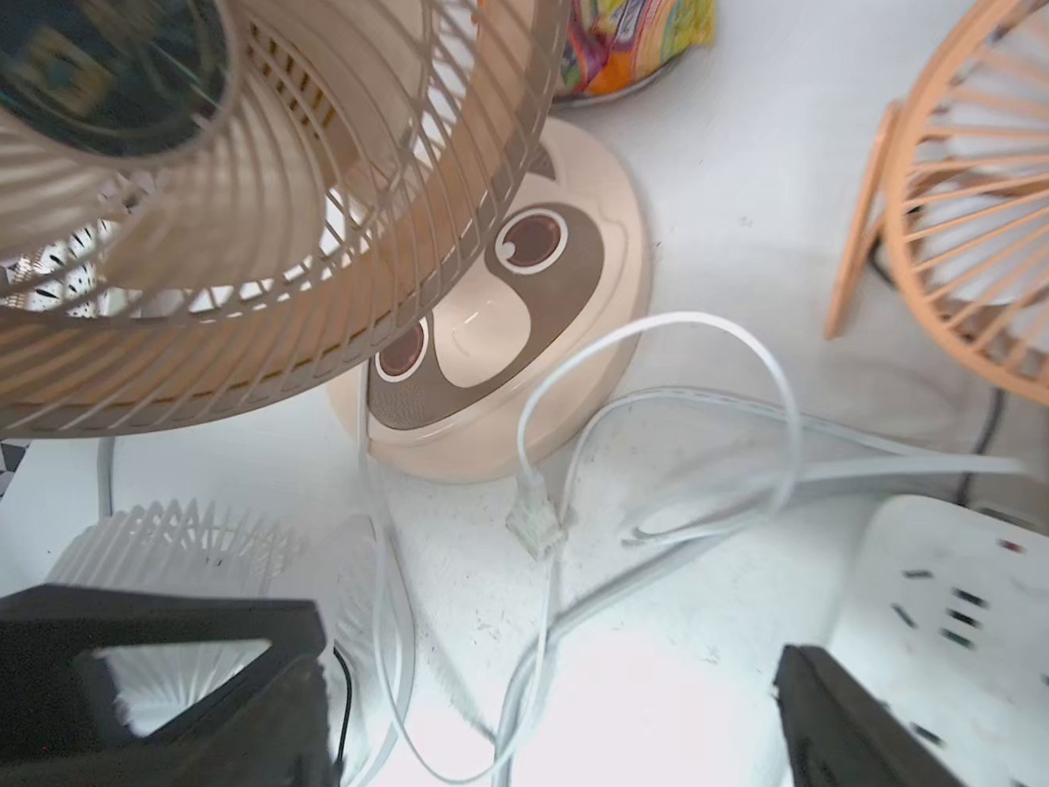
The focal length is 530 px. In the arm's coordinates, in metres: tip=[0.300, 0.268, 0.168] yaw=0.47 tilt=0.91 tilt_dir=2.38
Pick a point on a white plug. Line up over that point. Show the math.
White plug: pixel (533, 515)
Spot straight below the gripper: (643, 616)
Offset right in the picture ≈ -0.048 m
Offset up in the picture ≈ 0.041 m
Picture right, in the arm's axes = (cos(yaw), sin(yaw)) = (cos(0.47), sin(0.47)) = (0.892, 0.453)
Picture up, in the arm's axes = (-sin(yaw), cos(yaw)) = (-0.453, 0.892)
Move = offset right × picture right + offset up × picture up = -0.048 × (0.892, 0.453) + 0.041 × (-0.453, 0.892) = (-0.061, 0.015) m
New position = tip + move = (0.300, 0.268) + (-0.061, 0.015) = (0.239, 0.283) m
Distance to move = √((-0.061)² + 0.015²) = 0.063 m
Lined up already (within 0.02 m)? 0.063 ≥ 0.02, so no
